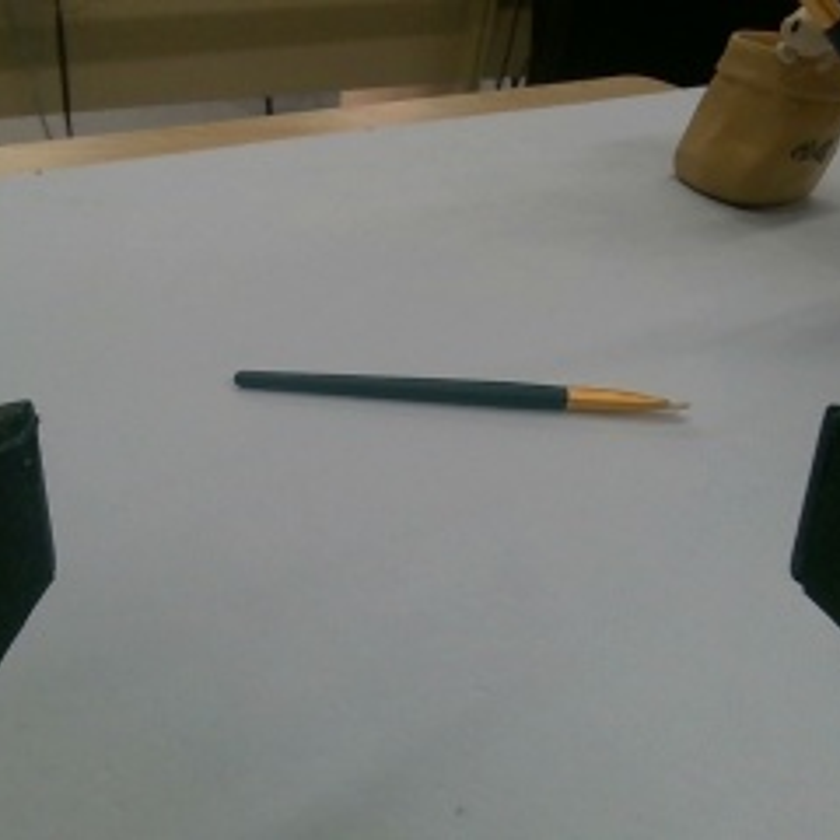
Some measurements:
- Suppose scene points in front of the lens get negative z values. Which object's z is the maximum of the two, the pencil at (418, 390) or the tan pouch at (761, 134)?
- the pencil
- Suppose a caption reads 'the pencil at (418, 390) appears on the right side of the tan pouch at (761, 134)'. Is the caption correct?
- no
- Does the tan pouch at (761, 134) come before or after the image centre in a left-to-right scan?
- after
